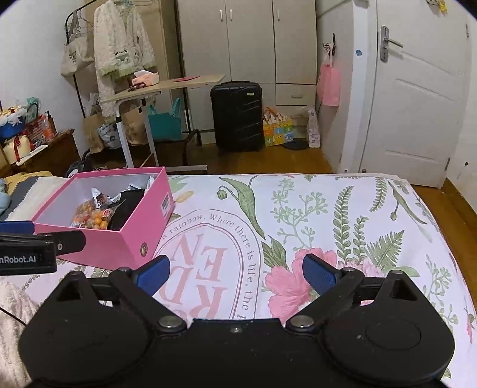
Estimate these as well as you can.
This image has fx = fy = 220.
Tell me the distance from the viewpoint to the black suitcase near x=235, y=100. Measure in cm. Roughly 142.9 cm
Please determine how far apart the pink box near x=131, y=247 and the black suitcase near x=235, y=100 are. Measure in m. Roughly 1.378 m
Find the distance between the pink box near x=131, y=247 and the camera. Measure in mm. Roughly 325 mm
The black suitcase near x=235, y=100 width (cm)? Roughly 35.2 cm
